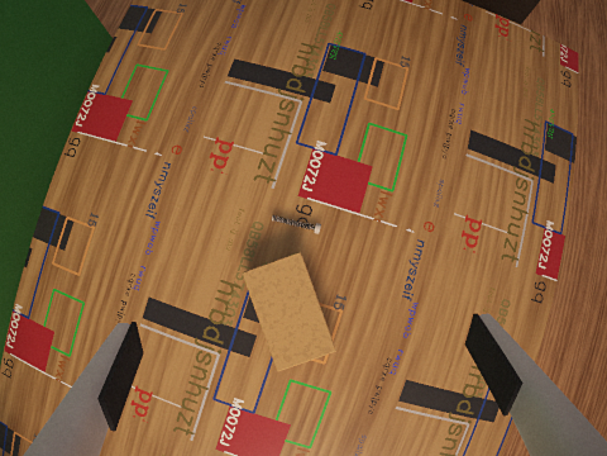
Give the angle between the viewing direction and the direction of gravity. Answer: roughly 8 deg
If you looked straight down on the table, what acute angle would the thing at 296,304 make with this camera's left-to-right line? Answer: roughly 70 deg
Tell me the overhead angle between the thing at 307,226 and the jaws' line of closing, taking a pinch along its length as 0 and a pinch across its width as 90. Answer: roughly 14 deg
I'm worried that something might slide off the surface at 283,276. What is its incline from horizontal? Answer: roughly 0 deg
